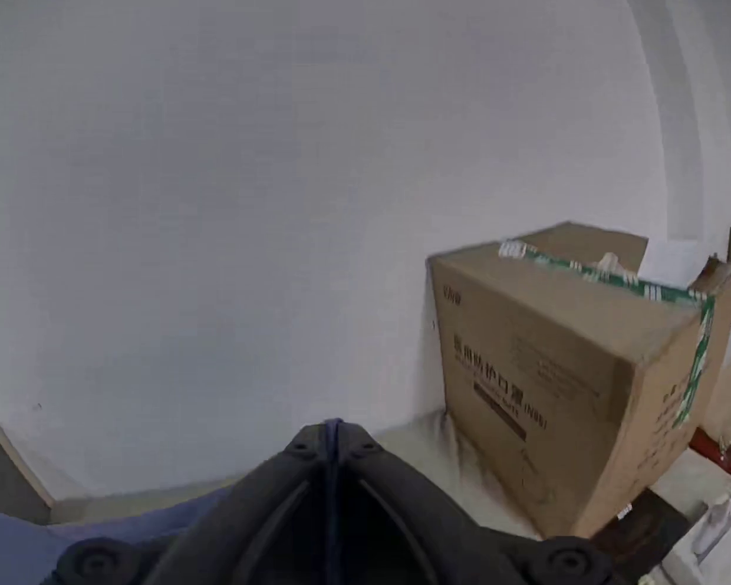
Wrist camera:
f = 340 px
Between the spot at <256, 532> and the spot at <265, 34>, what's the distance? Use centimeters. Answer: Roughly 83.1 cm.
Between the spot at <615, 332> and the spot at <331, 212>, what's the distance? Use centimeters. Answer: Roughly 61.1 cm.
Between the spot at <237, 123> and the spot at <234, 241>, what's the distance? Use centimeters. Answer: Roughly 26.5 cm.
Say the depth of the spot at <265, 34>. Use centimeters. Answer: Its depth is about 57.5 cm.
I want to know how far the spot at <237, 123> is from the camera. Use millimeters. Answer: Depth: 629 mm.
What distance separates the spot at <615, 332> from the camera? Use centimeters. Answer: Close to 39.6 cm.
